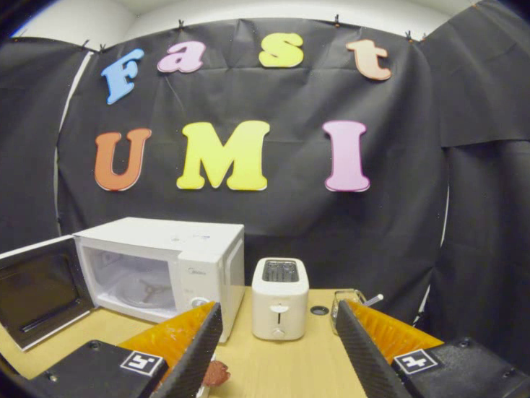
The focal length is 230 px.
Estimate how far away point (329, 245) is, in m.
0.863
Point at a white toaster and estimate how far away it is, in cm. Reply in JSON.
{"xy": [279, 299], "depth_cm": 45.6}
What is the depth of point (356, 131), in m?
0.807
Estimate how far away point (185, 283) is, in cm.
41.6
